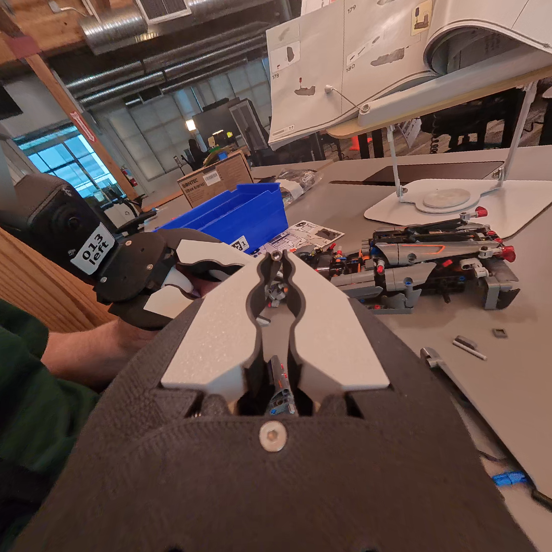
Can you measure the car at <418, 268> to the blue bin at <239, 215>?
About 32.8cm apart.
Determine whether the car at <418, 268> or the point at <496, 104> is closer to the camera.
The car at <418, 268> sits closer.
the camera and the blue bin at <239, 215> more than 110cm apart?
nope
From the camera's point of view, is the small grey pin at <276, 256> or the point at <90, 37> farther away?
Probably the point at <90, 37>.
